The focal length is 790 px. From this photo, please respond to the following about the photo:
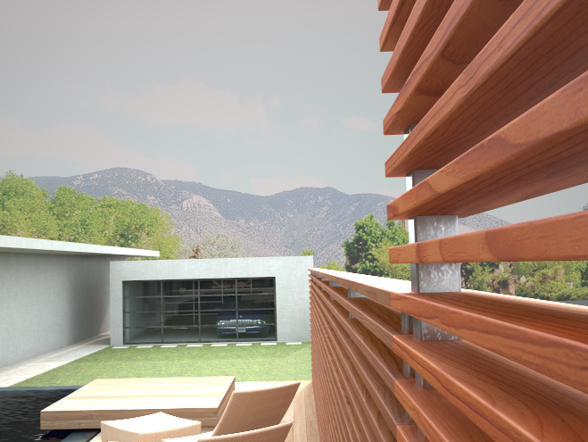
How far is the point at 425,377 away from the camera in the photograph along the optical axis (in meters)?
1.18

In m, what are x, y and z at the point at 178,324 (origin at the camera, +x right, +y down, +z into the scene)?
(-3.87, 3.44, 26.29)

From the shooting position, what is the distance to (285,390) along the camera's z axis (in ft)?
21.6

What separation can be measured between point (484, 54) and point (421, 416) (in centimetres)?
66

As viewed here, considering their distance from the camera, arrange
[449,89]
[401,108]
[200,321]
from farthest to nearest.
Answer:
[200,321], [401,108], [449,89]

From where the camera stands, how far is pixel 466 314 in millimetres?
874

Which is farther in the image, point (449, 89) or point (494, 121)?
point (494, 121)

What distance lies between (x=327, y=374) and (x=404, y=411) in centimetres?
376

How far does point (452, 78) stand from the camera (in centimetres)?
111

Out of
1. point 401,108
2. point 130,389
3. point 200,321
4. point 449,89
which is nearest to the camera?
point 449,89

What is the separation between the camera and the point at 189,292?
26.4 m

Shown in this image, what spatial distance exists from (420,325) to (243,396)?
5038 mm

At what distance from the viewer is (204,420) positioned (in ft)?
29.1

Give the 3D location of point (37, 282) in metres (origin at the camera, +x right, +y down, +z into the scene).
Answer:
(-7.67, 1.84, 23.33)

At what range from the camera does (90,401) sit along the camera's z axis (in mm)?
9456

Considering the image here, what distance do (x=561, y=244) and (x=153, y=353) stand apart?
23.6 meters

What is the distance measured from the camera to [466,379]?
3.16 feet

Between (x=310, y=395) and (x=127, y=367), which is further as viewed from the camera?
(x=127, y=367)

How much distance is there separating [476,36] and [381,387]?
4.20ft

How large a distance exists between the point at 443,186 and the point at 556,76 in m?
0.25

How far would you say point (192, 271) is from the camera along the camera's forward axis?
26.2m

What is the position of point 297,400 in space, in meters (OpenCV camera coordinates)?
(0.04, 2.39, 10.67)

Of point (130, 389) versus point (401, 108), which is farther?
point (130, 389)
